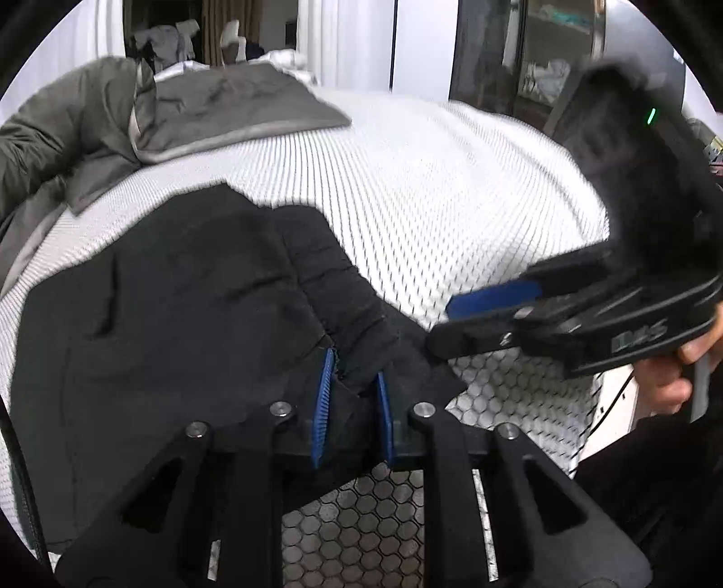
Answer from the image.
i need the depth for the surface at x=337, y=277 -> Roughly 6 in.
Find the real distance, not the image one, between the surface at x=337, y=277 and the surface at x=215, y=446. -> Roughly 5 in.
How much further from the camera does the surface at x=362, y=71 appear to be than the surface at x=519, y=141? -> The surface at x=362, y=71 is 56 in farther back.
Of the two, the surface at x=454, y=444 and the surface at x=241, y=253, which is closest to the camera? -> It looks like the surface at x=454, y=444 is nearer.
